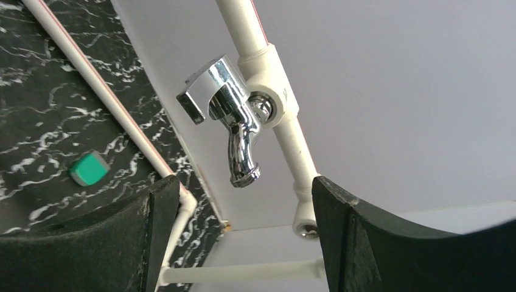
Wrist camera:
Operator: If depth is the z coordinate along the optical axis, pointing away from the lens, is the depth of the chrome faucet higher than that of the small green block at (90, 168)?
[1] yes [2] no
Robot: 2
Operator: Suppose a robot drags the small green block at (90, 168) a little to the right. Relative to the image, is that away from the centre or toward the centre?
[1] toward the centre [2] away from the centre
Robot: 1
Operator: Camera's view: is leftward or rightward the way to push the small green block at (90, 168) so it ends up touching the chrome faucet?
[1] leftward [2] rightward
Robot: 2
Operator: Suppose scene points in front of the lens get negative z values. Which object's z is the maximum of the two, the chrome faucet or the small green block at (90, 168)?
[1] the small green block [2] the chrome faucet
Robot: 2
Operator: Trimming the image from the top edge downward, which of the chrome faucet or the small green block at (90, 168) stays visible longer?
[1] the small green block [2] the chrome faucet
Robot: 1
